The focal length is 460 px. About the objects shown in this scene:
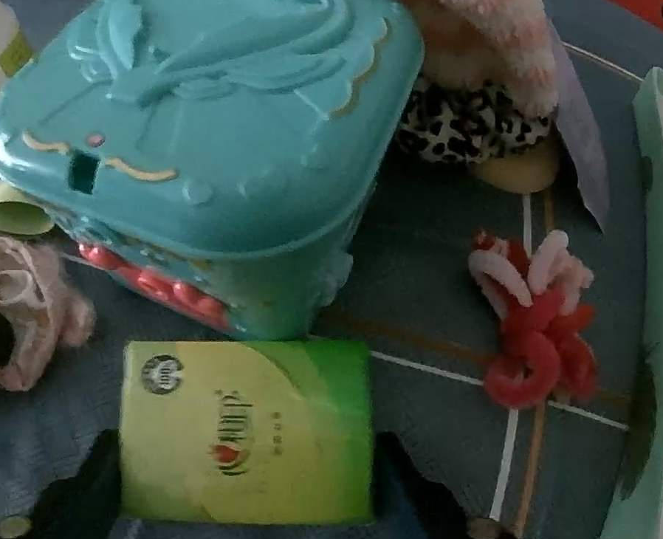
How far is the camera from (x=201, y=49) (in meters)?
0.069

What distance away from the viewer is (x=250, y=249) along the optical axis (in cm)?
6.4

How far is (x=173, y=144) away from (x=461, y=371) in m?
0.106

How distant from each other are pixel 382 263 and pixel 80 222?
9.7 cm

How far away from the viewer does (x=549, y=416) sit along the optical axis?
0.127 metres

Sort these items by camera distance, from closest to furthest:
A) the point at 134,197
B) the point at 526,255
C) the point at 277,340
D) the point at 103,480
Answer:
the point at 134,197, the point at 103,480, the point at 277,340, the point at 526,255

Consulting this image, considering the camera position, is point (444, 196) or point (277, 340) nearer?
point (277, 340)

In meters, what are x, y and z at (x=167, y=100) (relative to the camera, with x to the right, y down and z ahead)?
(-0.025, -0.028, 0.066)

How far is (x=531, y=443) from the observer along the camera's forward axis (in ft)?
0.404

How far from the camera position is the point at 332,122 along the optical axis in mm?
65

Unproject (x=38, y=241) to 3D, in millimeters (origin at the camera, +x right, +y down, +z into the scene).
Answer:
(-104, -13, 139)

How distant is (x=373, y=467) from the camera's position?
0.340 feet

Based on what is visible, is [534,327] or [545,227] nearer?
[534,327]

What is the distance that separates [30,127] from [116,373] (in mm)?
85

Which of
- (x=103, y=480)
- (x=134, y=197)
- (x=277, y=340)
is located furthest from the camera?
(x=277, y=340)

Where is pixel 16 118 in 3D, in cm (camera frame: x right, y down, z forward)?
(-5.6, -3.0, 6.6)

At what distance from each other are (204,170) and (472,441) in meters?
0.107

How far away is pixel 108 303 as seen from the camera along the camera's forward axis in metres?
0.136

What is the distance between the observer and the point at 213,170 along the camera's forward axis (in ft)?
0.198

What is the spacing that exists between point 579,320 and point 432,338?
47 mm

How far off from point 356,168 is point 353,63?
2.1cm

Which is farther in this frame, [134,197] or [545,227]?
[545,227]

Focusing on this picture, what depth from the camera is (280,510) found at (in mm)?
95
